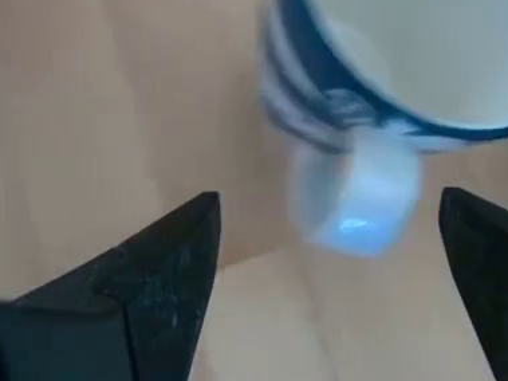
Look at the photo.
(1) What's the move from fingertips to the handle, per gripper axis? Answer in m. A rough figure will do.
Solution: right: 0.00 meters / up: 0.01 meters / back: 0.01 meters
